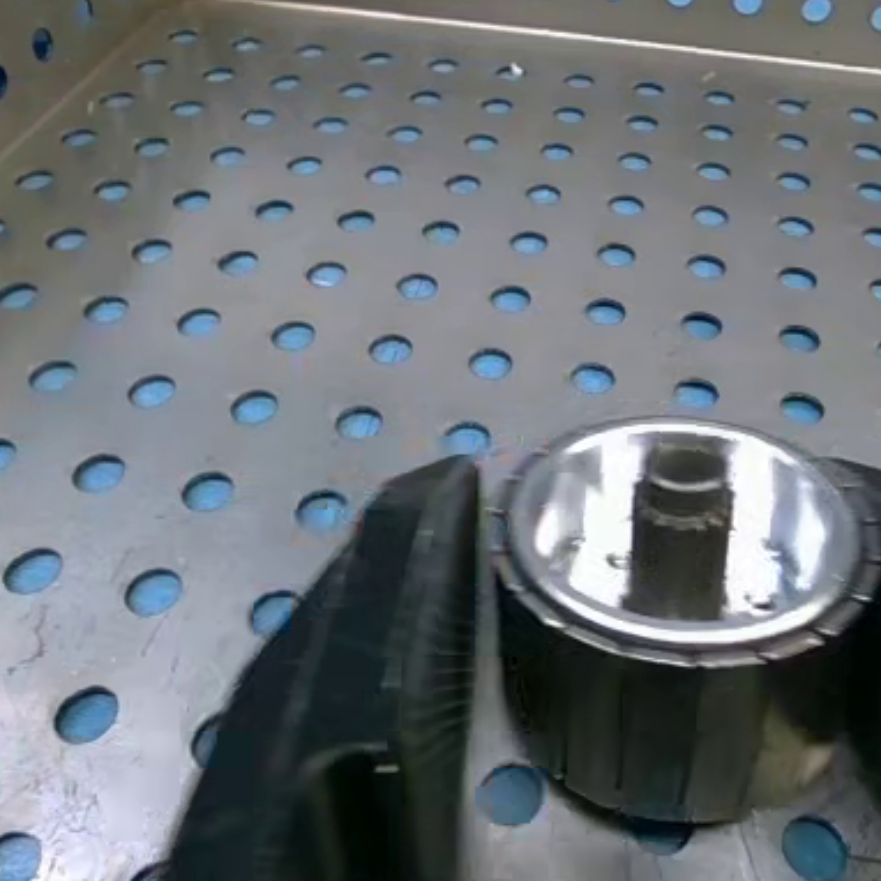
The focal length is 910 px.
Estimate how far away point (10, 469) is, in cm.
12.4
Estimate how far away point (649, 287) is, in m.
0.16
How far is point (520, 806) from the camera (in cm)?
9.2
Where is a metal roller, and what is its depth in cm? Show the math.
Position in the image: (690, 566)
Edges: (654, 817), (705, 424)
Apparent size = sqrt((705 - 654)**2 + (817 - 424)**2) = 396 px
Actual size ~ 4.0 cm
Distance from the camera = focal length * actual size / apparent size = 910 * 4.0 / 396 = 9.2 cm
